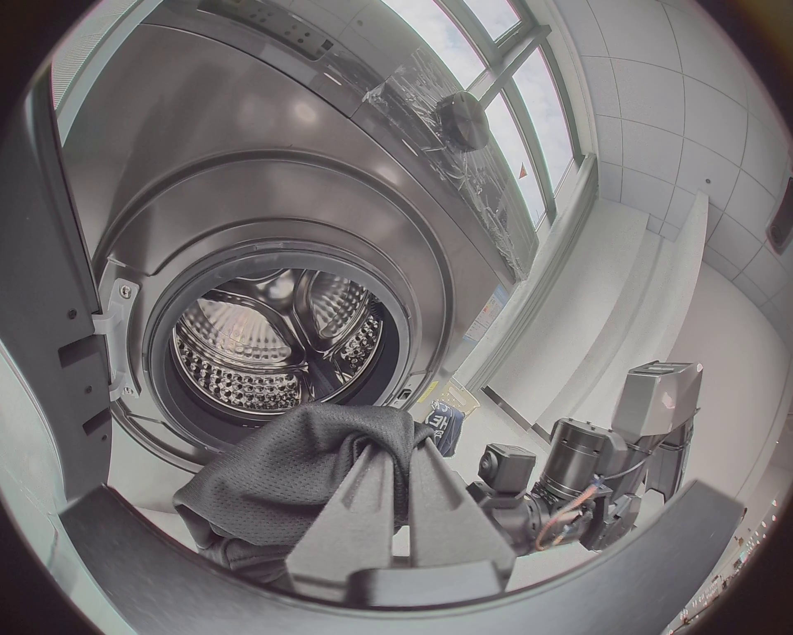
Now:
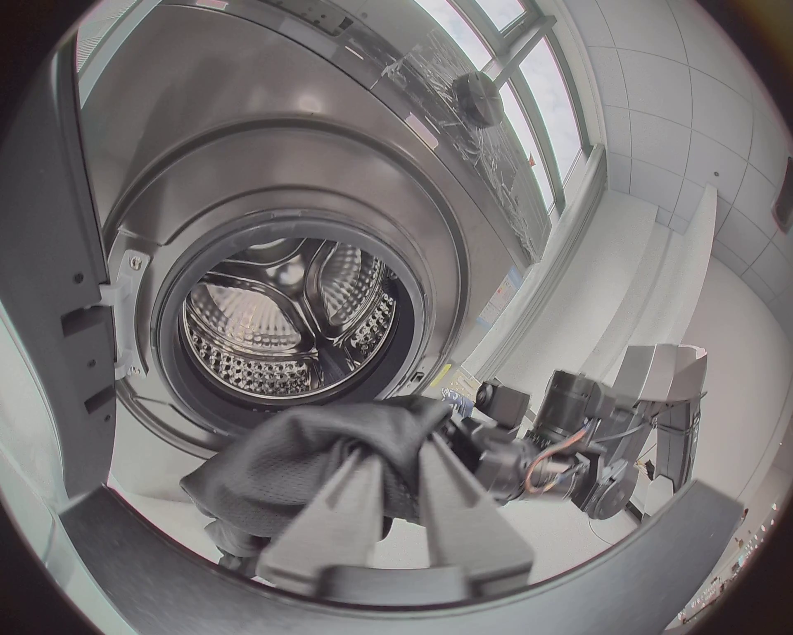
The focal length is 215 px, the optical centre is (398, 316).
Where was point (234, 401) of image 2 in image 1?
[224, 417]
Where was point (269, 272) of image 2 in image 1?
[259, 286]
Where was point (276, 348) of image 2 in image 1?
[267, 361]
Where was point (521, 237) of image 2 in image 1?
[507, 257]
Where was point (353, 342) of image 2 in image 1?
[343, 355]
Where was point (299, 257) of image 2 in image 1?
[288, 272]
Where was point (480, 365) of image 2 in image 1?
[472, 375]
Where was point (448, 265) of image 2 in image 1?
[432, 287]
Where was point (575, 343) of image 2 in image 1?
[567, 351]
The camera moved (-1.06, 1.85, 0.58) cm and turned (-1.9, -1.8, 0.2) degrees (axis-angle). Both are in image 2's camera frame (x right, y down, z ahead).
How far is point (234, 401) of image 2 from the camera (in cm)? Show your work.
In image 1: (224, 417)
Lens distortion: too large to triangulate
Estimated depth ≈ 26.4 cm
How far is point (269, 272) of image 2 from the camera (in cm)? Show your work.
In image 1: (259, 286)
Lens distortion: too large to triangulate
Estimated depth ≈ 41.4 cm
